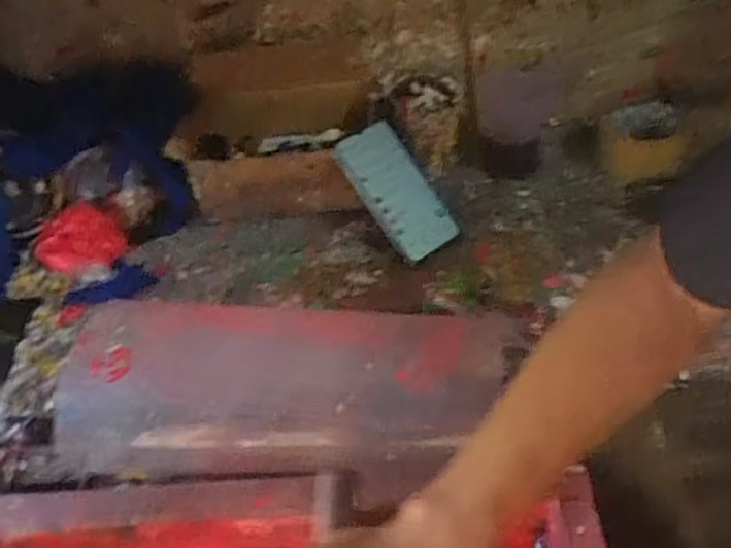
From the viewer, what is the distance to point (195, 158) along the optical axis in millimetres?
734

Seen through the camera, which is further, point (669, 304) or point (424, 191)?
point (424, 191)

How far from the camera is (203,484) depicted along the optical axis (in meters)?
0.502

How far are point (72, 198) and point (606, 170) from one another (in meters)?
0.637

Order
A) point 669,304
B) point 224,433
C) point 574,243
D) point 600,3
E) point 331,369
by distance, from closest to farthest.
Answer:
point 669,304
point 224,433
point 331,369
point 574,243
point 600,3

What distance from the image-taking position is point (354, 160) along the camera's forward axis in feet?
2.324

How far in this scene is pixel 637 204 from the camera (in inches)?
29.43

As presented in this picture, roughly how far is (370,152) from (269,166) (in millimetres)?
112

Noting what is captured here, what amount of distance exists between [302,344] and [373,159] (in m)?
0.237

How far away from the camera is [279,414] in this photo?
0.592 metres

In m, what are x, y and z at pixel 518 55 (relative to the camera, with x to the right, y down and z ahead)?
(0.188, -0.271, 0.827)

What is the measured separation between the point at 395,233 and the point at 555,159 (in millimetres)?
253

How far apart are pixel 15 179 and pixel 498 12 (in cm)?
59.8

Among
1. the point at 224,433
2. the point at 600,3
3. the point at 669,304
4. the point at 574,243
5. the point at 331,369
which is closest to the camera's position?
the point at 669,304

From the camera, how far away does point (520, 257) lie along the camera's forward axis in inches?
28.18

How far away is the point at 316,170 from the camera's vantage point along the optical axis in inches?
29.17

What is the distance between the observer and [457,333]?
0.589 metres

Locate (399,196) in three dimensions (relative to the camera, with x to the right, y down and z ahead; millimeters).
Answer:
(37, -84, 725)

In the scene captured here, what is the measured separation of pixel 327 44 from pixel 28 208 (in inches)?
15.97

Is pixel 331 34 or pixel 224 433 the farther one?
pixel 331 34

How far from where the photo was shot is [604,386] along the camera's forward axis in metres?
0.416

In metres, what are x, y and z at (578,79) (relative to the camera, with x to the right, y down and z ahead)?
(0.270, -0.246, 0.846)

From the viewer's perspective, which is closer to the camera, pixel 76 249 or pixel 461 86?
pixel 76 249
